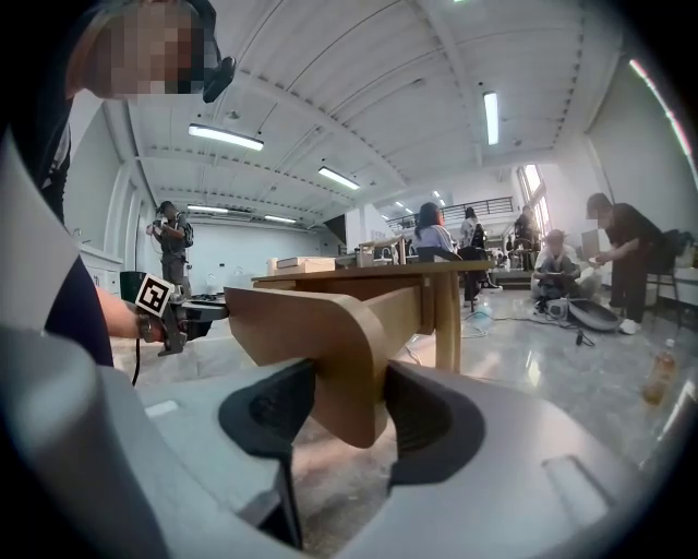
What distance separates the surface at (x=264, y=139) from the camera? about 2.20 m
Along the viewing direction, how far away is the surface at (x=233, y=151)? about 2.28 m
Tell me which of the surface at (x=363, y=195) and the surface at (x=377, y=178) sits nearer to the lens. the surface at (x=377, y=178)
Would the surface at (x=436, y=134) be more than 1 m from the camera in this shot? yes
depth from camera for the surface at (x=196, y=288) about 3.88 m
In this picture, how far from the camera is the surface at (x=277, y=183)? about 3.74 m
